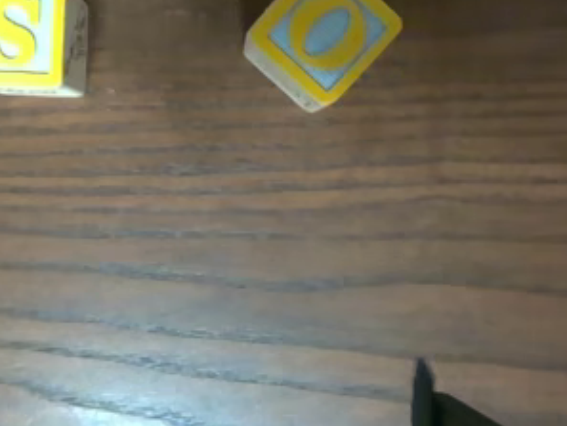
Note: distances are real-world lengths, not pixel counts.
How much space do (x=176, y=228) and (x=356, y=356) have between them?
0.236 ft

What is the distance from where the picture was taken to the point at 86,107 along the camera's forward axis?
194 millimetres

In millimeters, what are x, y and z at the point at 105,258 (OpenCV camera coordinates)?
(-59, 15, 199)

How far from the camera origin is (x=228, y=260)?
20.3cm

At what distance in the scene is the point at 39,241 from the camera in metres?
0.20

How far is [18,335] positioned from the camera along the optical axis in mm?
199

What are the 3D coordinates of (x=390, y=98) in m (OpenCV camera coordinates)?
(0.032, -0.035, 0.203)

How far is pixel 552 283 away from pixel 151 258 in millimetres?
126

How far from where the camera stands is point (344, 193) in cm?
20.5

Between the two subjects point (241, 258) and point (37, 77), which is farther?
point (241, 258)

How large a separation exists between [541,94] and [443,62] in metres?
0.03

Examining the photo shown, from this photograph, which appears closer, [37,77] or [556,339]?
[37,77]

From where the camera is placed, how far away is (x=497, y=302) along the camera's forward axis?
0.21 meters

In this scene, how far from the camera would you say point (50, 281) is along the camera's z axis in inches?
7.79

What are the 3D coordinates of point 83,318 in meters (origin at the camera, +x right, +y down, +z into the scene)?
(-0.067, 0.035, 0.200)

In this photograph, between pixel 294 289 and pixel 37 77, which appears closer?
pixel 37 77

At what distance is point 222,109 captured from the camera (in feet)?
0.65

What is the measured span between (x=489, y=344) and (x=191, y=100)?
0.12m

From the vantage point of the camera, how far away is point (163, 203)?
19.9 cm

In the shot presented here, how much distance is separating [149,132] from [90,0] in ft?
0.15

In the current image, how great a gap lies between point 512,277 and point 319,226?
0.06 metres
